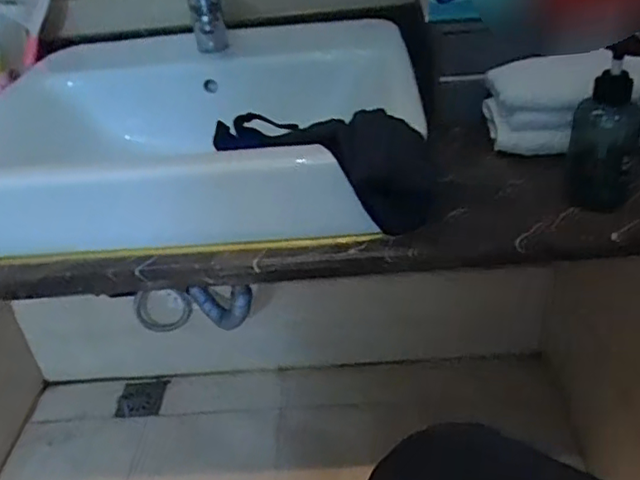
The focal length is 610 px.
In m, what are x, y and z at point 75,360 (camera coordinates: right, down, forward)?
(-0.525, 0.259, 1.301)

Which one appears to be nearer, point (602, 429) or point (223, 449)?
point (602, 429)

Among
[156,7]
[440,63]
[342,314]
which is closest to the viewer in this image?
[440,63]

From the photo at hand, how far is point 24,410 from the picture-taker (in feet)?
4.230

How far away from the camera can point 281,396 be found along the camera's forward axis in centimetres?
126.5

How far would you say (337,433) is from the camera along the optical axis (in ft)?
4.089

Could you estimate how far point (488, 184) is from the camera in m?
0.672

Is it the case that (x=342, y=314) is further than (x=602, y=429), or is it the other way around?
(x=342, y=314)

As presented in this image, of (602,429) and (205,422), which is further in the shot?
(205,422)

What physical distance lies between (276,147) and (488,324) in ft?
2.627

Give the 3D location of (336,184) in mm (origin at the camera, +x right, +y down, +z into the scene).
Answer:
(15, -50, 546)

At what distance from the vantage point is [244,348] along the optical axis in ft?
4.190

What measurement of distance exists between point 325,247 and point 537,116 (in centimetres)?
28.0

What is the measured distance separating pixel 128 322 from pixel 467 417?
27.45 inches

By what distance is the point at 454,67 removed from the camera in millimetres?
699

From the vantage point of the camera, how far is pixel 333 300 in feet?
3.875

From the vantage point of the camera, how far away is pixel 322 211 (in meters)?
0.591

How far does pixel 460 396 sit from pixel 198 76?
77.5 centimetres

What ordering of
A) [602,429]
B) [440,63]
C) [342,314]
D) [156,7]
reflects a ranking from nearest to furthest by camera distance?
[440,63]
[156,7]
[602,429]
[342,314]

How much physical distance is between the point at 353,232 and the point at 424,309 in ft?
2.080

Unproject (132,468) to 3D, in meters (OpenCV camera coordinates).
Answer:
(-0.386, 0.470, 1.242)

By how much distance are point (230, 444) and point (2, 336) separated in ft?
1.719

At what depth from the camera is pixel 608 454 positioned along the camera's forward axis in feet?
3.571
